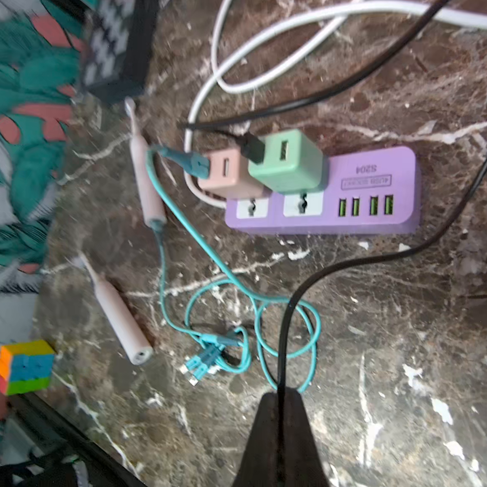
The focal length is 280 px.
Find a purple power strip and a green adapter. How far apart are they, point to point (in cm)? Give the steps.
Purple power strip: at (323, 196), depth ≈ 21.1 cm
Green adapter: at (286, 162), depth ≈ 17.8 cm
Offset across the image ≈ 3.3 cm
Depth offset = 21.1 − 17.8 = 3.3 cm
Total distance = √(offset across the image² + depth offset²) = √(3.3² + 3.3²) = 4.7 cm
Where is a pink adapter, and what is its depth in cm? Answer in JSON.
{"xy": [226, 175], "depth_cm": 20.3}
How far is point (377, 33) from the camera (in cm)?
24.0
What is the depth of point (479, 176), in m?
0.180
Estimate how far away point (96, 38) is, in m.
0.460
